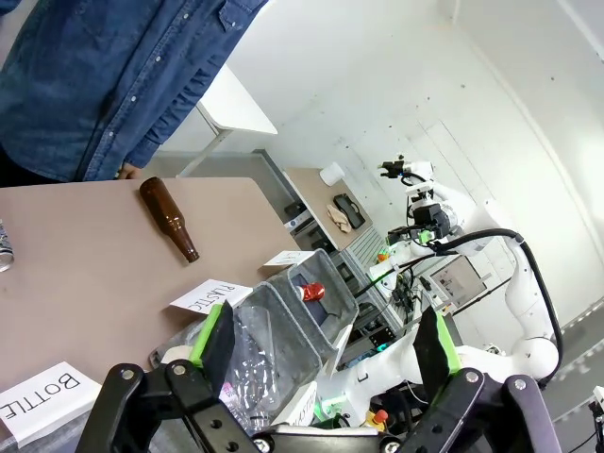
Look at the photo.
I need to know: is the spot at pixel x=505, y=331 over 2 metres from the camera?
yep
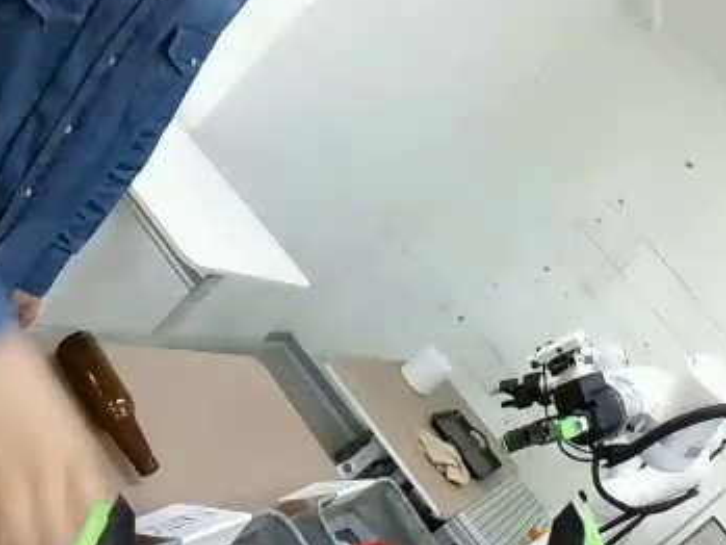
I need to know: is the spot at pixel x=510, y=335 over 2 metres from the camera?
yep
